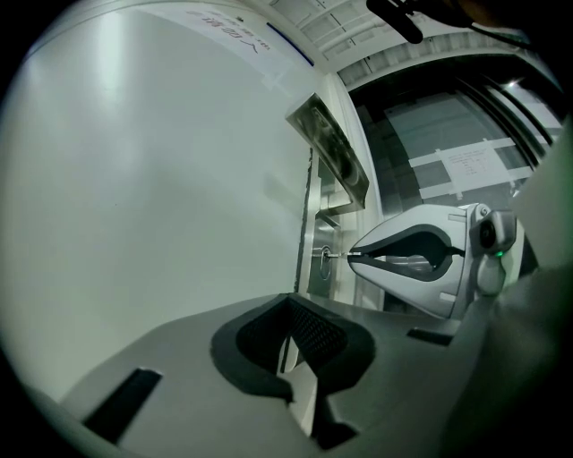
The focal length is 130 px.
- depth of the round keyhole at (325,254) (centimeters): 15.2
- the round keyhole at (325,254)–point (270,160) distance (centimeters): 11.9
- point (406,255) depth from viewpoint (centimeters): 10.8
